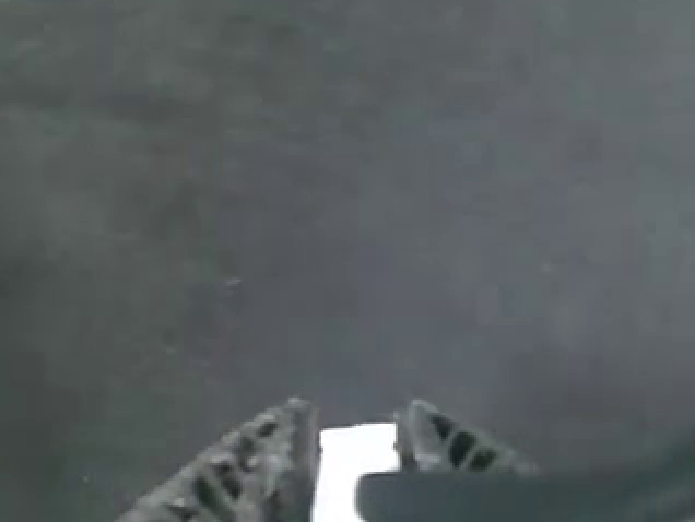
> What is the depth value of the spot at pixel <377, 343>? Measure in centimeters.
18.4 cm
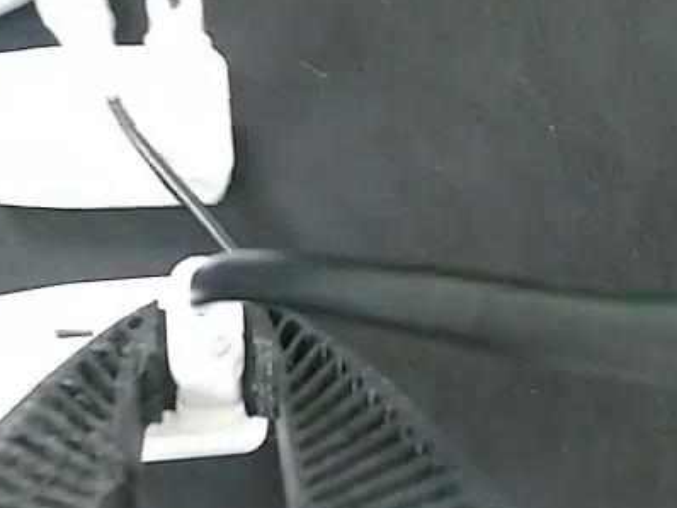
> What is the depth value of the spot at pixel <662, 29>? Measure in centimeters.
20.3 cm
